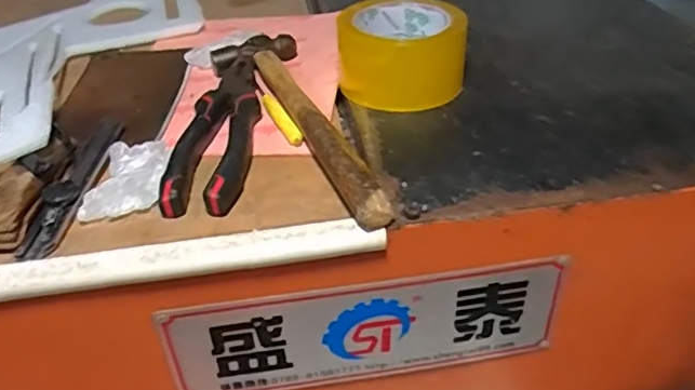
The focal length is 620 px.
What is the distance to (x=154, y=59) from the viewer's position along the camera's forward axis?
0.59 m

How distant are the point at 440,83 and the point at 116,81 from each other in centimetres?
28.7

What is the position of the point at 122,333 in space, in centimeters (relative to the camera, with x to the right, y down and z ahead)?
(-14.8, 9.1, 40.9)

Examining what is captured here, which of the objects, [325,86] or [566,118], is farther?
[325,86]

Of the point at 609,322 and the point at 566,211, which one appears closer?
the point at 566,211

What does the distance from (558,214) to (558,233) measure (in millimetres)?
19

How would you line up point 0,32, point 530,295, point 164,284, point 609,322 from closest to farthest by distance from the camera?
point 164,284, point 530,295, point 609,322, point 0,32

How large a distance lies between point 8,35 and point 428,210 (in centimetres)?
50.7

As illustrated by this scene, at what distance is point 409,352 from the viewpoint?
457 millimetres

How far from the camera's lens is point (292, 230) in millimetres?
384

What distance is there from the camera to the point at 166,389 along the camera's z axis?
46.0 centimetres

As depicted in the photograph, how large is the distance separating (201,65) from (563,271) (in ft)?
1.21

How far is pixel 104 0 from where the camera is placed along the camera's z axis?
72.7 cm

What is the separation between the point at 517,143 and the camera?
1.479 ft

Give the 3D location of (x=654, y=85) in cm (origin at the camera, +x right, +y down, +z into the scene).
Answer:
(25.5, -9.1, 51.0)

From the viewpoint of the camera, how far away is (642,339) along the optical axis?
0.51 m

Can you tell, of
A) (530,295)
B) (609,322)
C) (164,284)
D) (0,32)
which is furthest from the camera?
(0,32)

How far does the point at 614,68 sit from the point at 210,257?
39.0 centimetres

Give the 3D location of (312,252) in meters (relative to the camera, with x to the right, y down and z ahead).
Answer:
(-0.021, 0.035, 0.383)

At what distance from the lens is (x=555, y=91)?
0.51 m

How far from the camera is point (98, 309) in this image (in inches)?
15.26

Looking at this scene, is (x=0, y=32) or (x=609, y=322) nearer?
(x=609, y=322)

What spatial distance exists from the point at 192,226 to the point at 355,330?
0.436 feet
